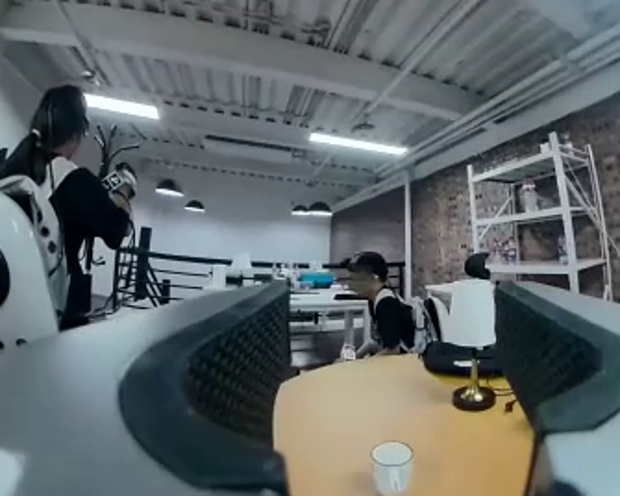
depth excess of the spot at (295, 141) over the spot at (493, 110) - 1.85 m
camera-to-spot at (565, 284) distance - 1.87 m
the spot at (535, 178) depth estimate - 2.00 m
depth of the spot at (413, 271) - 4.33 m
the spot at (371, 115) camera depth - 3.23 m
camera range to the spot at (574, 45) - 1.23 m
